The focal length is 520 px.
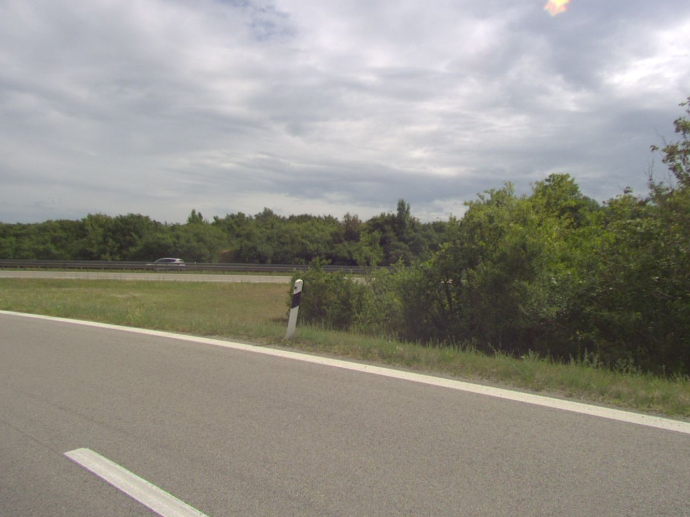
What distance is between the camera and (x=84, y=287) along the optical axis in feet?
100

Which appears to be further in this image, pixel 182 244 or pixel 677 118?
pixel 182 244

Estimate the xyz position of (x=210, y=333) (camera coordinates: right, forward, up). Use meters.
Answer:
(-2.52, 9.66, -1.36)

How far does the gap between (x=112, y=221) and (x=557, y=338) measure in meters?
70.2

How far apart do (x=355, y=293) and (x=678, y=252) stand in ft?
31.1

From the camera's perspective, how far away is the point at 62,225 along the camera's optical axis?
68.7m

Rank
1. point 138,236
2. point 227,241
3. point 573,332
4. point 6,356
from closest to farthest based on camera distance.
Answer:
point 6,356
point 573,332
point 138,236
point 227,241

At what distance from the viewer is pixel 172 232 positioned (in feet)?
233

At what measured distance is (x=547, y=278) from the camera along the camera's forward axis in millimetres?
11798

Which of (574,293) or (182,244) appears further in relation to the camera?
(182,244)

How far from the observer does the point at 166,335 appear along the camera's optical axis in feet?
32.2

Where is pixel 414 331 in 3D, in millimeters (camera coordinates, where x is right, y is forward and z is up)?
(1993, 14775, -2007)

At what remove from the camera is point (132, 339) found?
9325 mm

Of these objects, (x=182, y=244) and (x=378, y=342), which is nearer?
(x=378, y=342)

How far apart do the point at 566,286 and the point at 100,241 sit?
210 feet

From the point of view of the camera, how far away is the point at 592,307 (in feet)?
34.4

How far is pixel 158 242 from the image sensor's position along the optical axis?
63235 mm

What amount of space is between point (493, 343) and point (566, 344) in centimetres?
156

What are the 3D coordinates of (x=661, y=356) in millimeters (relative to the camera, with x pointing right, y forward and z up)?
(5761, 9497, -1725)

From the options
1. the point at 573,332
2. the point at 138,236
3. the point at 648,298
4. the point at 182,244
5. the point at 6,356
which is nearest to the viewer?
the point at 6,356

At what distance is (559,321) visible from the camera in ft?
36.2

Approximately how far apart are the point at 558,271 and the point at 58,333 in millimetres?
10550

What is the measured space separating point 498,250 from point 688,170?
15.4 ft
